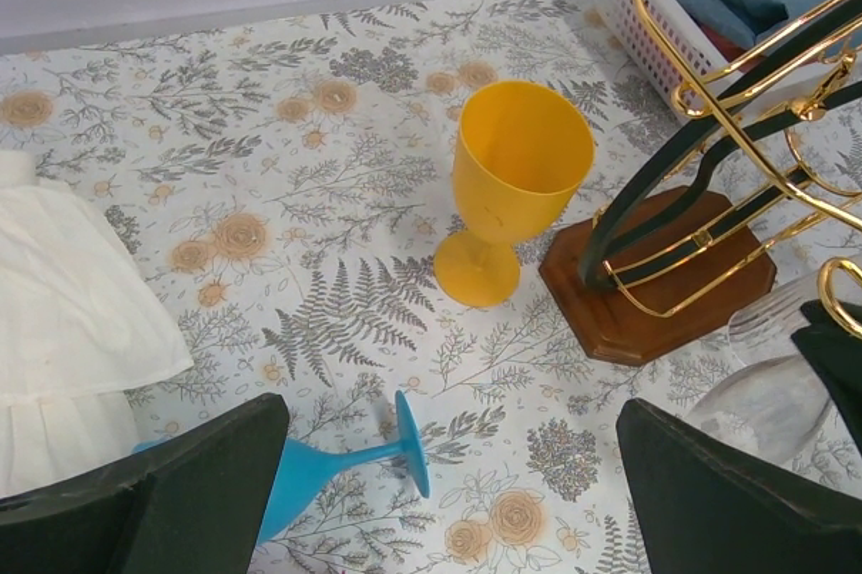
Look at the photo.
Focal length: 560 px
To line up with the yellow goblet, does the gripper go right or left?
right

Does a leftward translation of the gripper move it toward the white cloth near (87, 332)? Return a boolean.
true

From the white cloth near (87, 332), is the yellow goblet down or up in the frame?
up

